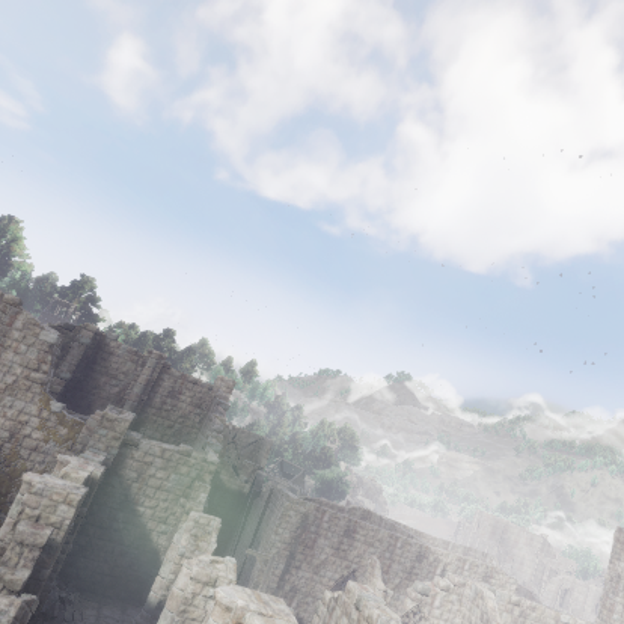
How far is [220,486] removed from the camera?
39.4 meters

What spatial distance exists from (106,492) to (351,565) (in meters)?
14.5

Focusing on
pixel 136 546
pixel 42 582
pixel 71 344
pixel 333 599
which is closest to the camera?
pixel 42 582

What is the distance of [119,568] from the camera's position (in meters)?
22.0

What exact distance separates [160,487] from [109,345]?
12.7 m

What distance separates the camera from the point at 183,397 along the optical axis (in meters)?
33.2

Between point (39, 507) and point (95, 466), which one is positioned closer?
point (39, 507)

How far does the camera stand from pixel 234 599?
30.1 feet

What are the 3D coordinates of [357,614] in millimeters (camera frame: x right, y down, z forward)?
(1415, 9281, 13814)

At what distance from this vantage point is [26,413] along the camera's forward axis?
73.0 ft

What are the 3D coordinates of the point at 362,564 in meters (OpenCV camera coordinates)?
(3.06, 15.26, 27.40)

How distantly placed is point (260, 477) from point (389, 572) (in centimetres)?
1467

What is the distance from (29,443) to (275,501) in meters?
14.6

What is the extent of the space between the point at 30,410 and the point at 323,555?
17.2 metres

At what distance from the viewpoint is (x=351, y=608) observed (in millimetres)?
14364

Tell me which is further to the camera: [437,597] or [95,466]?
[437,597]

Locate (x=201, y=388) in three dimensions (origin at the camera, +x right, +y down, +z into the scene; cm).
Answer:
(-760, 554, 3359)

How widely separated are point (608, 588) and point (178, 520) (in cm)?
2583

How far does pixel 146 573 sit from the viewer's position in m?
22.3

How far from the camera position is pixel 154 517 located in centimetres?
2285

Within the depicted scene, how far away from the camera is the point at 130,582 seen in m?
22.0

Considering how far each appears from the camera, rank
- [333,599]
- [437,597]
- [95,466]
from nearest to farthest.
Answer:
[333,599], [95,466], [437,597]
